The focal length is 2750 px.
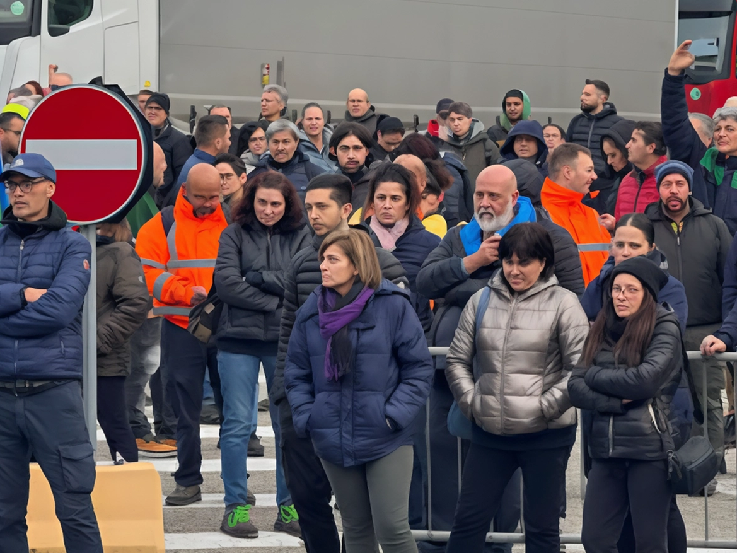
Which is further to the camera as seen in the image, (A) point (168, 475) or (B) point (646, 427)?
(A) point (168, 475)

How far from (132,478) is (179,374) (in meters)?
2.74

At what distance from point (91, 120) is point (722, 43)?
1053 inches

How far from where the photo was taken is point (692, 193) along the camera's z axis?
1984cm

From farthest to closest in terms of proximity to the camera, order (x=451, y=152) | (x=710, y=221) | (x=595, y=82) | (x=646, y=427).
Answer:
(x=595, y=82), (x=451, y=152), (x=710, y=221), (x=646, y=427)

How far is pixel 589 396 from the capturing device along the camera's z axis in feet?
42.4

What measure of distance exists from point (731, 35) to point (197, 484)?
76.4 ft

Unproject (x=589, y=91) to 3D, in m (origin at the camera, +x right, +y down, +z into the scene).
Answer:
(2.26, -1.89, 28.17)

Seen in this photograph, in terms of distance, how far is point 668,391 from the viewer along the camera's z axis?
43.3 feet

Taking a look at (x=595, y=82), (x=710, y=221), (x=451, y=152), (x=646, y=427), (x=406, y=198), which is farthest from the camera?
(x=595, y=82)

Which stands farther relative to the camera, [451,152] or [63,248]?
[451,152]

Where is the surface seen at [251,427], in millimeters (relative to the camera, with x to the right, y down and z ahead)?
(-703, 903, 16500)

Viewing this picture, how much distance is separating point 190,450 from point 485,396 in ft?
14.8

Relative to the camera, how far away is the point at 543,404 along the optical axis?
13234 mm

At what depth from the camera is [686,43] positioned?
18984mm

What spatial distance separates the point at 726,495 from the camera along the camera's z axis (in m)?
18.1

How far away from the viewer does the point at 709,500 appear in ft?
59.0

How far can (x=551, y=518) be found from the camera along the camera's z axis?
44.7 ft

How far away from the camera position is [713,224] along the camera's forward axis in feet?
60.7

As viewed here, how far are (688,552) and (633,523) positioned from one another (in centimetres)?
290

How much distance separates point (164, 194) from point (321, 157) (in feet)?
10.1

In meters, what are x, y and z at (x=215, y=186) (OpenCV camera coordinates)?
(-1.02, -0.60, 18.42)

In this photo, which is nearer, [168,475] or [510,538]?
[510,538]
